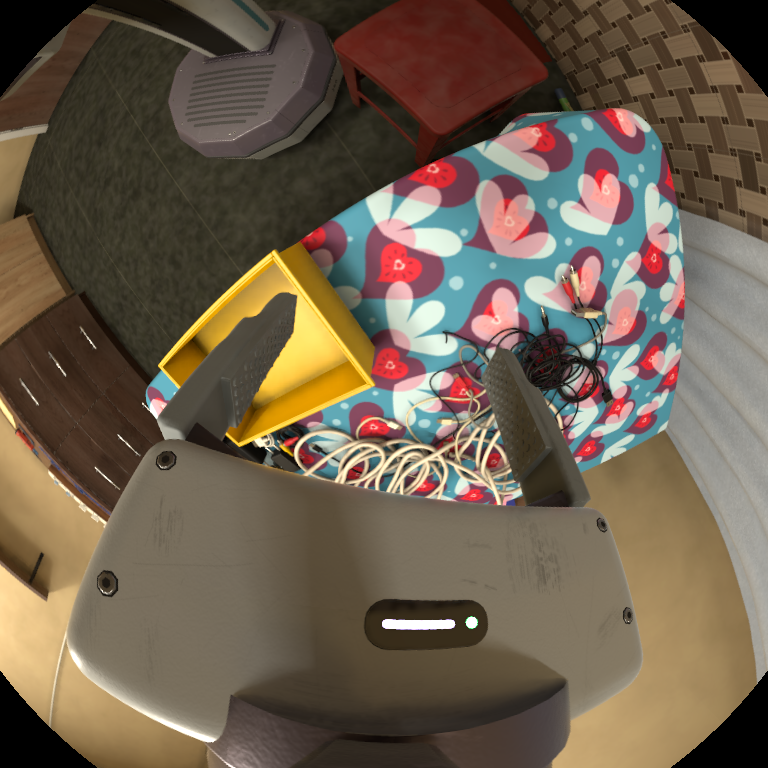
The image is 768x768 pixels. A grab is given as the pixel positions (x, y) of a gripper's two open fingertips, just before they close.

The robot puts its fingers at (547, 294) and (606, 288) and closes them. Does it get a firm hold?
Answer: No

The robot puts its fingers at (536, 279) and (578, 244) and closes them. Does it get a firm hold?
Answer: No

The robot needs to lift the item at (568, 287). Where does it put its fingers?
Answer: [[566, 260], [589, 321]]

